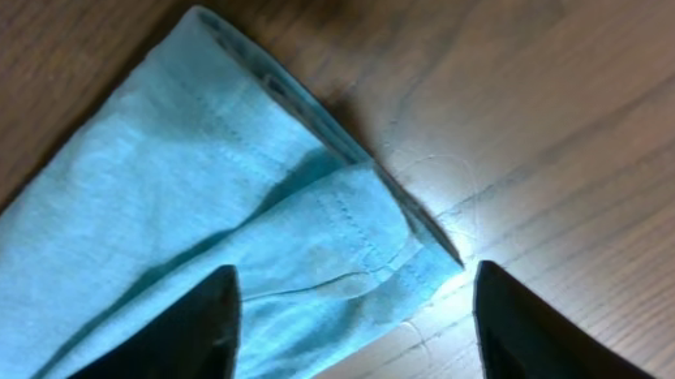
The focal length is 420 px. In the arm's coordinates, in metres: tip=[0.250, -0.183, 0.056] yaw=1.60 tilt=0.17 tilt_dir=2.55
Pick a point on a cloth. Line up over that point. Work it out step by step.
Cloth: at (194, 184)
Where the gripper would land: (340, 202)
Offset right in the picture ≈ -0.052 m
Offset up in the picture ≈ 0.003 m
Picture right, in the arm's axes = (cos(yaw), sin(yaw)) = (cos(1.60), sin(1.60)) = (-0.029, 1.000)
Picture up, in the arm's axes = (-sin(yaw), cos(yaw)) = (-1.000, -0.029)
Move = offset right × picture right + offset up × picture up = -0.052 × (-0.029, 1.000) + 0.003 × (-1.000, -0.029) = (-0.001, -0.052) m
New position = tip + move = (0.250, -0.183) + (-0.001, -0.052) = (0.249, -0.235) m
Distance to move = √((-0.001)² + (-0.052)²) = 0.052 m
Lined up to begin with (within 0.02 m)? 0.052 ≥ 0.02, so no
